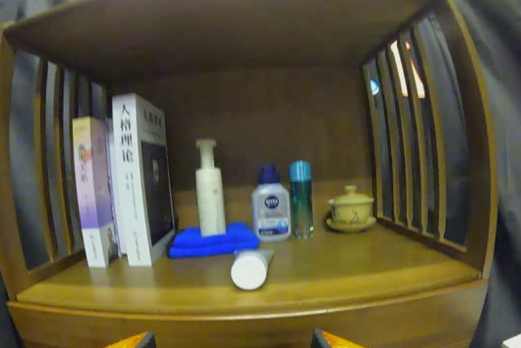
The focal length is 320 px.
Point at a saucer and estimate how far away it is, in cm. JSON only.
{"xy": [336, 226], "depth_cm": 52.8}
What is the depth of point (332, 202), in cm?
53.4
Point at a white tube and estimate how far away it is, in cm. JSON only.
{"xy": [250, 268], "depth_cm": 31.5}
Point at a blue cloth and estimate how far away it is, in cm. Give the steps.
Location: (193, 245)
Endpoints: (171, 244), (256, 235)
Apparent span = √((256 - 171)² + (244 - 235)²) = 85 px
True span ≈ 12.7 cm
Distance from the camera = focal length · true span / apparent span = 320 · 12.7 / 85 = 47.8 cm
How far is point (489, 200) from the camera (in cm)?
24.9
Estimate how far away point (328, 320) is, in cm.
26.6
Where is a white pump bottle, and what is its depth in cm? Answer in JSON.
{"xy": [211, 204], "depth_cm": 51.5}
